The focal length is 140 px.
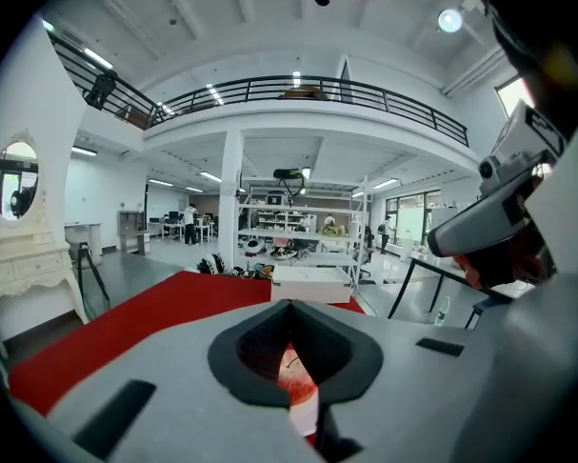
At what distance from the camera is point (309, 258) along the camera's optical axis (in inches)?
91.09

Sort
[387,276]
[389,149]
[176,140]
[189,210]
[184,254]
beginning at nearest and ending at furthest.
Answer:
[176,140], [389,149], [387,276], [184,254], [189,210]

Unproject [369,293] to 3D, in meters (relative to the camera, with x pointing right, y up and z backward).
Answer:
(1.203, -0.934, -1.883)

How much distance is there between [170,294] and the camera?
1.187 ft

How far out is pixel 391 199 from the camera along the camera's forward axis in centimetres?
498.1

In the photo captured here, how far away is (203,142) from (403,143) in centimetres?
387.8

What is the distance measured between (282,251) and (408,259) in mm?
4943

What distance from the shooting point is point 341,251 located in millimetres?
2795

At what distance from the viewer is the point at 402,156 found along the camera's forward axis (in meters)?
2.568

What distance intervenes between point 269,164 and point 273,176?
2.359m

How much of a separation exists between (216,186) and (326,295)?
610.0 cm

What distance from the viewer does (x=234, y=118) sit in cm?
188.8

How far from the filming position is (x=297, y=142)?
9.112ft

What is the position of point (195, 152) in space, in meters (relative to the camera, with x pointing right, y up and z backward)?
(-2.414, 2.030, -3.054)

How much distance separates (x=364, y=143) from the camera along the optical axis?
97.54 inches

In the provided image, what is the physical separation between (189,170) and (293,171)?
13.484 feet

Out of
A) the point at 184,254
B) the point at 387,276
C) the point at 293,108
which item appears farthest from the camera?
the point at 184,254

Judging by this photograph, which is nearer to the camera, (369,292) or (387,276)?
(369,292)

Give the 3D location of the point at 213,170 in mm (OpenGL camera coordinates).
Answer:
(-2626, 2143, -4452)

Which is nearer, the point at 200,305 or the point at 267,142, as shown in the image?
the point at 200,305

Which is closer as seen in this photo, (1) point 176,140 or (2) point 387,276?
(1) point 176,140

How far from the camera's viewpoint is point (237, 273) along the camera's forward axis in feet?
6.418

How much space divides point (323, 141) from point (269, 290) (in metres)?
2.692
